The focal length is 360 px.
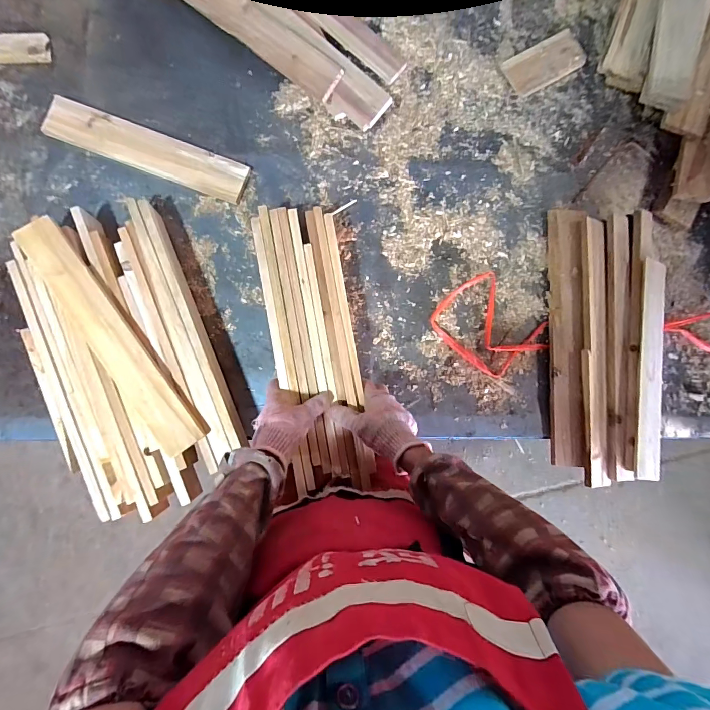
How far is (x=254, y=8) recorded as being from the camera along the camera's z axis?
2.136 ft

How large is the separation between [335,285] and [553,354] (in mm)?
421

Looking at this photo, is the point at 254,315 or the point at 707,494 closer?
the point at 254,315

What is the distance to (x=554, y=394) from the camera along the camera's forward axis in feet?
2.17

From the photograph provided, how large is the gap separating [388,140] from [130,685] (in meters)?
0.79

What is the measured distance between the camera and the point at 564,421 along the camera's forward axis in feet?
2.14

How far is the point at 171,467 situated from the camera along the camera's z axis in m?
0.55

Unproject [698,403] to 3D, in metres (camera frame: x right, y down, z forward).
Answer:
(0.652, 0.092, 0.688)

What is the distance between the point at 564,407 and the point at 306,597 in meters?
0.60

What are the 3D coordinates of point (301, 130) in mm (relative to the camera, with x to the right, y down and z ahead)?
(-100, -418, 673)

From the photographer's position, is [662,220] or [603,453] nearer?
[603,453]

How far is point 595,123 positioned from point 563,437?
628 millimetres

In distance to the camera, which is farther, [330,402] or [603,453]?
[603,453]

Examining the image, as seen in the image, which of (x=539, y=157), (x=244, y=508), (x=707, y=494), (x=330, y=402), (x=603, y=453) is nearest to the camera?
(x=244, y=508)

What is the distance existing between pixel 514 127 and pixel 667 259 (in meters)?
0.40

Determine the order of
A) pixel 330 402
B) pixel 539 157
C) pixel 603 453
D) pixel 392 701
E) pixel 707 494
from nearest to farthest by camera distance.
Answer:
pixel 392 701
pixel 330 402
pixel 603 453
pixel 539 157
pixel 707 494

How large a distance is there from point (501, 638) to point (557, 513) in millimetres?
1328

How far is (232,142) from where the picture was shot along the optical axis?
658 millimetres

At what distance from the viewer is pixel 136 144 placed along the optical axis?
2.059 feet

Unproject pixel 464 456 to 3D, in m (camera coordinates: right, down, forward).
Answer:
(0.389, 0.358, 1.285)

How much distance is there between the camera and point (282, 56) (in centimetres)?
62.7

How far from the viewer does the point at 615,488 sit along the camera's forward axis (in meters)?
1.31

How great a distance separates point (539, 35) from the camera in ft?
2.42
